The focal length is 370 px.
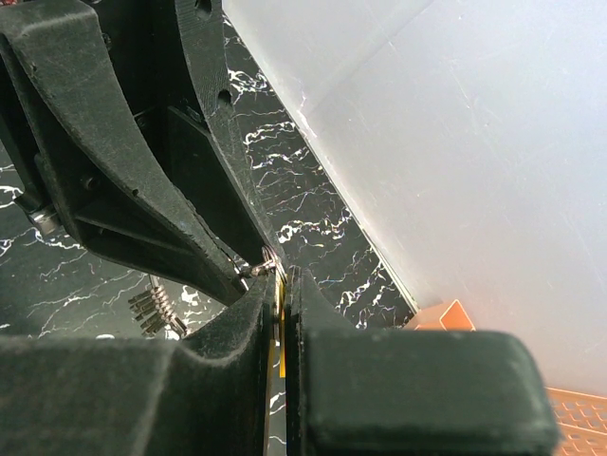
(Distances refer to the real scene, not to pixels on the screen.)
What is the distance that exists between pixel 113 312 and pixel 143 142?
0.373 metres

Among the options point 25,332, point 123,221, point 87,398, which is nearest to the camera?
point 87,398

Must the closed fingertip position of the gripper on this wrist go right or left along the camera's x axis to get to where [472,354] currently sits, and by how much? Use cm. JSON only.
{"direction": "right", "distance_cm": 2.3}

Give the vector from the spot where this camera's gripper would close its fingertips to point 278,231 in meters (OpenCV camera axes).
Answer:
(-0.035, -0.017, 0.478)

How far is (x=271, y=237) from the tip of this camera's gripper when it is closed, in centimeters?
2.2

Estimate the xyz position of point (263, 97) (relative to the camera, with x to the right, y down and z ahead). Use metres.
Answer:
(-0.082, -0.266, 0.740)

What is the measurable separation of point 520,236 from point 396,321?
263 mm

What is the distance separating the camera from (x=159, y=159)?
15.9cm

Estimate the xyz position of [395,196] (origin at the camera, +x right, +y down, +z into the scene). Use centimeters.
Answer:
(17.6, -6.8, 72.4)

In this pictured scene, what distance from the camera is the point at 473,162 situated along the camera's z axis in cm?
61.9

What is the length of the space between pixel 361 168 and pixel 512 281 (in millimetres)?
342

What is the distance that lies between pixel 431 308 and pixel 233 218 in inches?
25.91

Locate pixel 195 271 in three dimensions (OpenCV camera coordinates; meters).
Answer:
(-0.047, 0.017, 0.161)

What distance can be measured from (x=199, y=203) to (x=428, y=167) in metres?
0.577

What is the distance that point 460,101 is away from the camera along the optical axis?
0.599 metres

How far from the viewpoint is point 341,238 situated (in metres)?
0.713

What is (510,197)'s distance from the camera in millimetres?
603

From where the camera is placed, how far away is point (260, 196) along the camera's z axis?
0.635 m

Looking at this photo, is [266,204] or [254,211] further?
[266,204]

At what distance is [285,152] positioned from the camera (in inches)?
28.08

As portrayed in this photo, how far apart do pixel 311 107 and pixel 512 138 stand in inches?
14.90

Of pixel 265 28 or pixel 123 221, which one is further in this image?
pixel 265 28

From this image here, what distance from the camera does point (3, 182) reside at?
0.417 meters

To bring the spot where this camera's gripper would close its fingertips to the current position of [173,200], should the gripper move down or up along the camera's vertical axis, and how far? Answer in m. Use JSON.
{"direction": "up", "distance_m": 0.028}

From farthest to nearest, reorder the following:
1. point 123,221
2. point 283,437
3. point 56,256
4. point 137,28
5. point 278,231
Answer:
point 278,231, point 283,437, point 56,256, point 123,221, point 137,28

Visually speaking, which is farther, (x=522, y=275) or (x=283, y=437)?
(x=522, y=275)

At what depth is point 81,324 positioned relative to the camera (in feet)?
1.337
